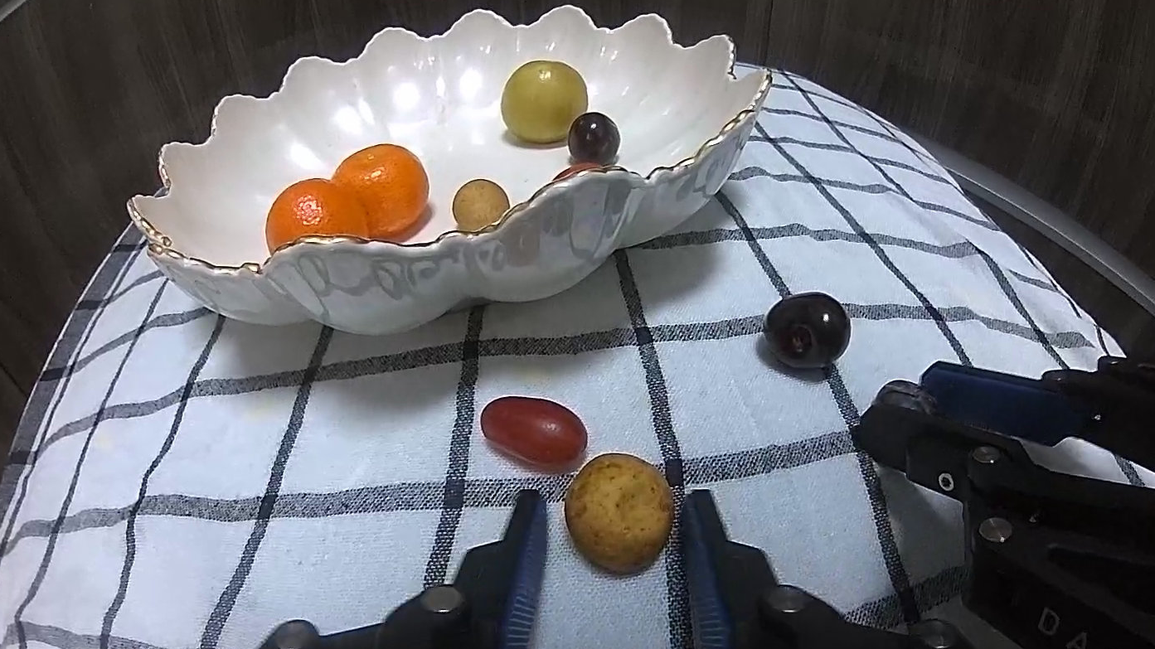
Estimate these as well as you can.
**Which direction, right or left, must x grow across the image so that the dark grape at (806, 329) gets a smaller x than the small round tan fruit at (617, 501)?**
Left

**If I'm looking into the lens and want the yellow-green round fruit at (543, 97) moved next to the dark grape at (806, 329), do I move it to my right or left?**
Left

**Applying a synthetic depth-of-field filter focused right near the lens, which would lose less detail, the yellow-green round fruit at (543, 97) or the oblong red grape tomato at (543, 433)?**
The oblong red grape tomato

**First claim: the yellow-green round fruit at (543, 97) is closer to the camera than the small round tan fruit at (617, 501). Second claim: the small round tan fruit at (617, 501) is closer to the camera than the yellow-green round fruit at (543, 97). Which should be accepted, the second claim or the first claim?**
The second claim

